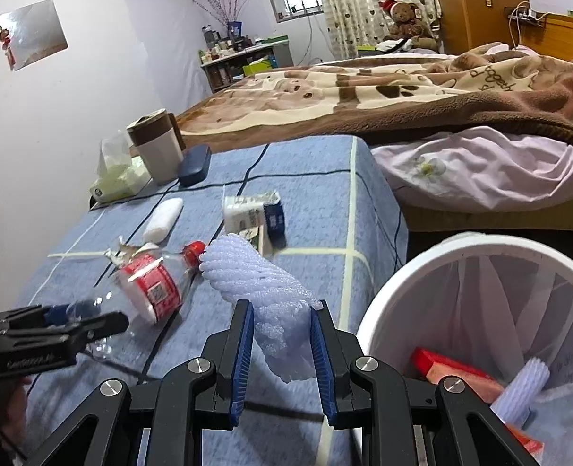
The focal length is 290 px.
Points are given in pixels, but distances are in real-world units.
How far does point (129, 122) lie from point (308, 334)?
195.8cm

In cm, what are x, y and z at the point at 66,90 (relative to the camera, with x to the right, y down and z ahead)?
(-120.3, -79.8, 111.4)

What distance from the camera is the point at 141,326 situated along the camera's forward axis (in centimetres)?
25.8

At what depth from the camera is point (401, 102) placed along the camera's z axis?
0.728 meters

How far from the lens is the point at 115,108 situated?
147.4cm

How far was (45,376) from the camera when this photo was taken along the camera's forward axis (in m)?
0.218

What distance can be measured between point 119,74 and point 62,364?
1980 millimetres

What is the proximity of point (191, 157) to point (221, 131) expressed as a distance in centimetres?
37.4

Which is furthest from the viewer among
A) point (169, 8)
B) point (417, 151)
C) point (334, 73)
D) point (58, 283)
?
point (169, 8)

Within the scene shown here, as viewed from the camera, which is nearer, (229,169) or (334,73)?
(229,169)

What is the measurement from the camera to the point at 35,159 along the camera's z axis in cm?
100.3

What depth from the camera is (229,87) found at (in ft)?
4.946

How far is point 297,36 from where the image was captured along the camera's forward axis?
2323 millimetres

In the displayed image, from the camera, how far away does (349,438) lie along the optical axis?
0.148 metres

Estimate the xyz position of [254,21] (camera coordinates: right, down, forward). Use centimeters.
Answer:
(-29.4, -207.3, 229.3)

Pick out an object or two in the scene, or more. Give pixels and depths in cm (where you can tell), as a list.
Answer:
- white trash bin (497, 246): 21.7 cm
- red pack (470, 373)
- pale purple foam net sleeve (265, 298)
- bed (426, 90): 77.0 cm

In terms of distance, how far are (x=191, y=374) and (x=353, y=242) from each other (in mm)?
231

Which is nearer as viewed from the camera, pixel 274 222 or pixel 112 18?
pixel 274 222
